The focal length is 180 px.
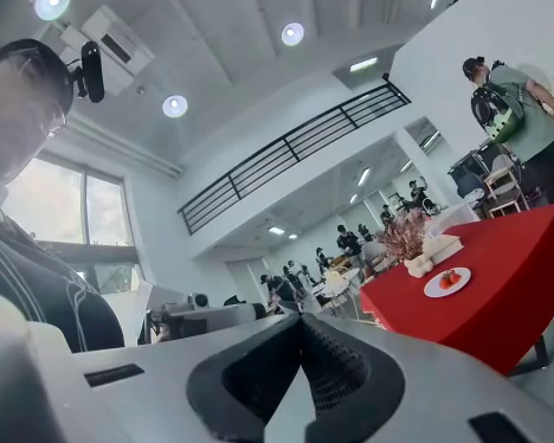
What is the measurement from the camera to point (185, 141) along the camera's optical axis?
14.133ft

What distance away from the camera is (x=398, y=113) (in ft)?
9.96

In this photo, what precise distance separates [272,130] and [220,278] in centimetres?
377.1

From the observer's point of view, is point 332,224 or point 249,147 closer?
point 249,147

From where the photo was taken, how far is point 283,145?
376.9 centimetres

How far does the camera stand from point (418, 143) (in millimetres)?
3526

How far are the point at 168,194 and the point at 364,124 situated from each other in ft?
15.83

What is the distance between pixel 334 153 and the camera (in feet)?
11.05

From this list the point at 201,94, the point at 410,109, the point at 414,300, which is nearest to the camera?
the point at 414,300

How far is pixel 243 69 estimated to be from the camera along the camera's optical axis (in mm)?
3412

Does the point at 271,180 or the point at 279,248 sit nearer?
the point at 271,180

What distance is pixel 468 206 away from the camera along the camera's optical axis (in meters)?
1.22

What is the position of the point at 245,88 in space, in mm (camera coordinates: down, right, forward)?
(-3196, -836, 3793)

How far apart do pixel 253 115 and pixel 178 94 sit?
70.68 inches

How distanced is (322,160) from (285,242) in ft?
10.74

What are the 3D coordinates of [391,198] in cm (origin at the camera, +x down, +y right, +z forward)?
(-76.0, 355.6, 489.6)

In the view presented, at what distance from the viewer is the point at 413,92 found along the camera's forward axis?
2.72 metres

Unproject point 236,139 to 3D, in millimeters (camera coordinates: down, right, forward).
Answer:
(-1949, -1000, 4079)

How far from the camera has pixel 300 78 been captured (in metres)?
3.88

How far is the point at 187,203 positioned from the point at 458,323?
4.81 metres

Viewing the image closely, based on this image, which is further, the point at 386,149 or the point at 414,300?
the point at 386,149

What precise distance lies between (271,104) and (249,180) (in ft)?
6.47

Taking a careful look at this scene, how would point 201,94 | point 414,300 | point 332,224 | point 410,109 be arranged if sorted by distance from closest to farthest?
point 414,300 → point 410,109 → point 201,94 → point 332,224
